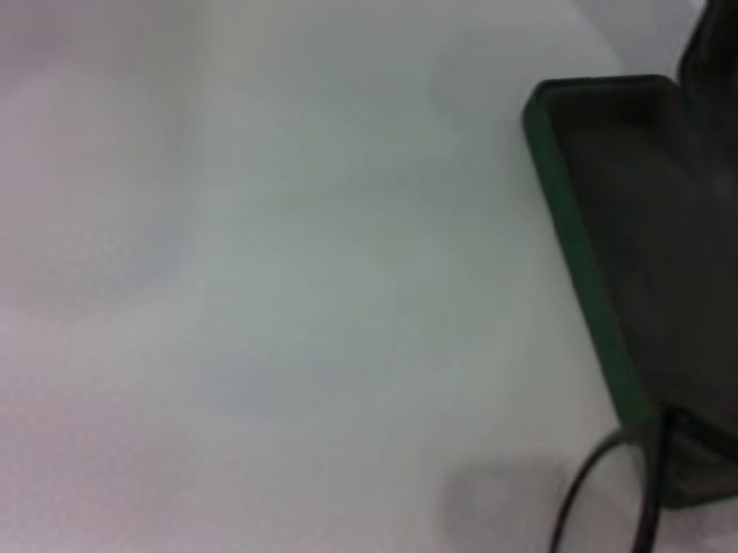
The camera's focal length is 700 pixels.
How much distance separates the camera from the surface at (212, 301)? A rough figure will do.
about 24 cm
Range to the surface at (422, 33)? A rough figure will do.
about 31 cm
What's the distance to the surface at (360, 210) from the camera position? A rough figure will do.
about 27 cm
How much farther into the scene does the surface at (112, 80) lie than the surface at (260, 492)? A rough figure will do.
about 5 cm
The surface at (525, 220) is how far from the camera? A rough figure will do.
about 28 cm
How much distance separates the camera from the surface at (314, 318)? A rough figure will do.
about 25 cm
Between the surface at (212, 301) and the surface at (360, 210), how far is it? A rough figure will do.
about 7 cm
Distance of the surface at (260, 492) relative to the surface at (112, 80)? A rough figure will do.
about 16 cm
